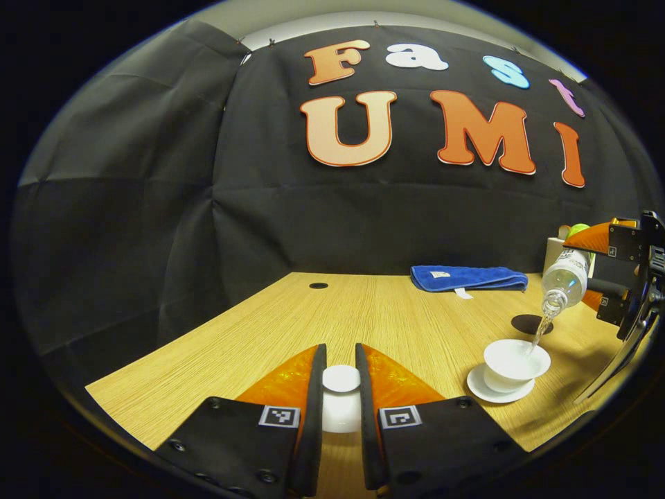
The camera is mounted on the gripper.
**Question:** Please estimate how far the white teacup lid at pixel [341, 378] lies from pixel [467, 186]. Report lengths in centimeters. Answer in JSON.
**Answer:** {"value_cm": 70.1}

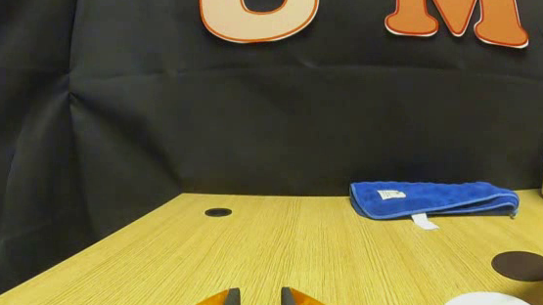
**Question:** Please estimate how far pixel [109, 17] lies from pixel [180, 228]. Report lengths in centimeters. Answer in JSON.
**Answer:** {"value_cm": 58.9}

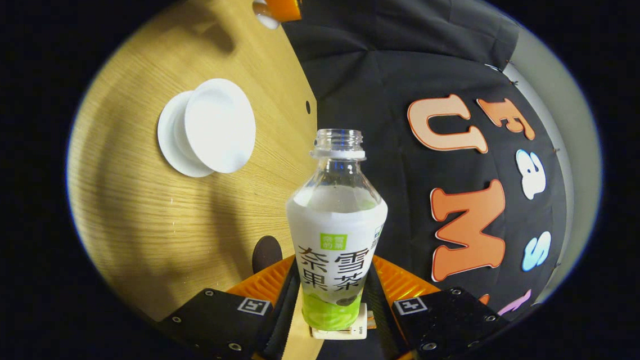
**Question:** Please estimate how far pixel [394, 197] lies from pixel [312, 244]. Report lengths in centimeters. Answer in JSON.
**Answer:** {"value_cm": 48.6}

